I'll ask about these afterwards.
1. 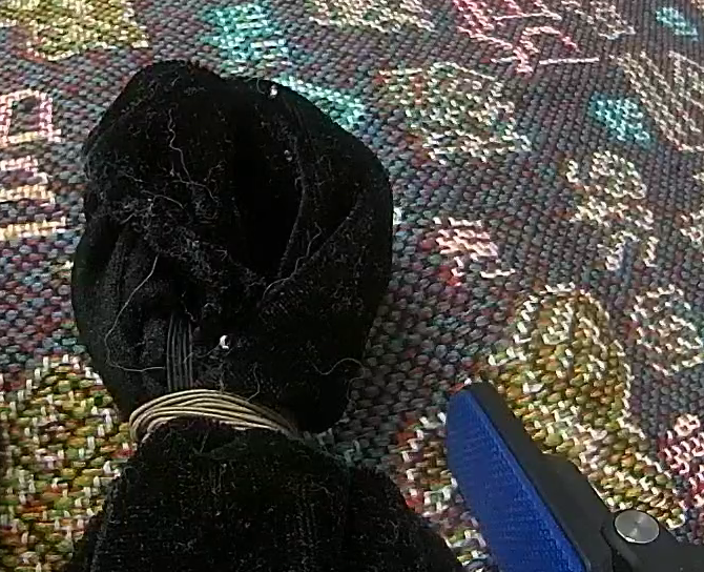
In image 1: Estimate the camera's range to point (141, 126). About 9.2 cm.
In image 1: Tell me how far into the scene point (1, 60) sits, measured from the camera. 15.7 cm from the camera.
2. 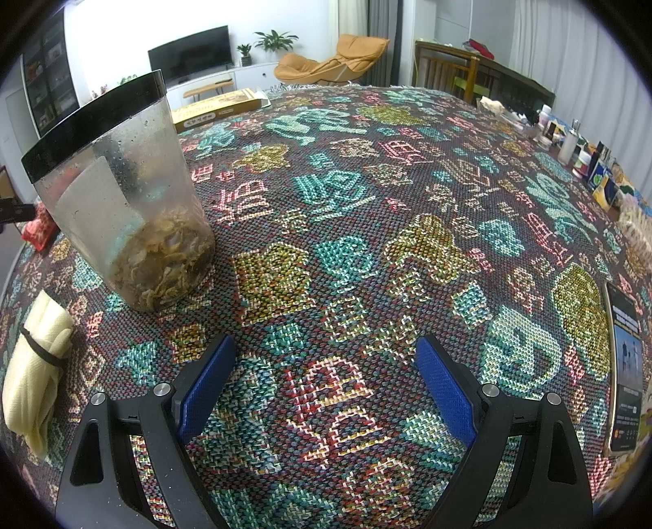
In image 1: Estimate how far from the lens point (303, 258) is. 9.7 cm.
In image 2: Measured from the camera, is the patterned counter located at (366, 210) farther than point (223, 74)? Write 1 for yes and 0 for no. 0
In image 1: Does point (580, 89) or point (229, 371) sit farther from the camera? That's point (580, 89).
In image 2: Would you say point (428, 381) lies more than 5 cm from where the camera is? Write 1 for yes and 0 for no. 1
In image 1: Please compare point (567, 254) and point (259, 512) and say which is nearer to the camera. Pretty sure it's point (259, 512).
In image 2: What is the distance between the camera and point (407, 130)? 27.2 cm.
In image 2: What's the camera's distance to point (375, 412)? I'd estimate 9.4 cm.
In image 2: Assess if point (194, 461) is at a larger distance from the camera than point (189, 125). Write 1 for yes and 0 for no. 0
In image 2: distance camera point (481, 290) Approximately 12.2 cm.
